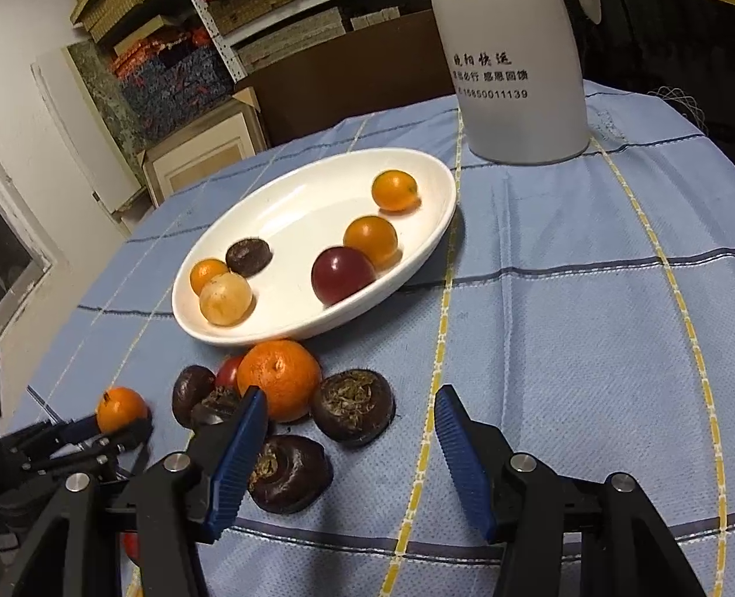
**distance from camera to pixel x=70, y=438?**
191 mm

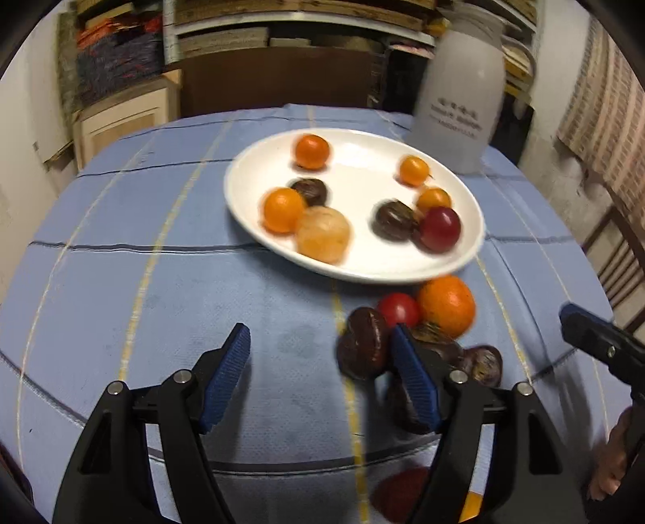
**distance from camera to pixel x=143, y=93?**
664 mm

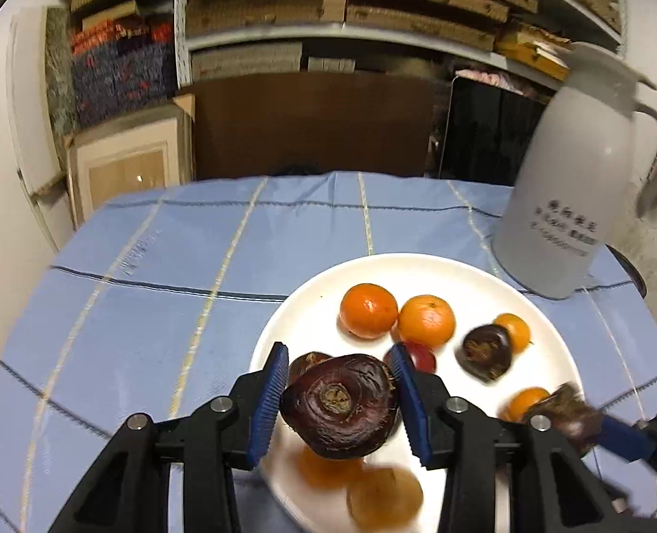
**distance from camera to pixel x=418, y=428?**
70 mm

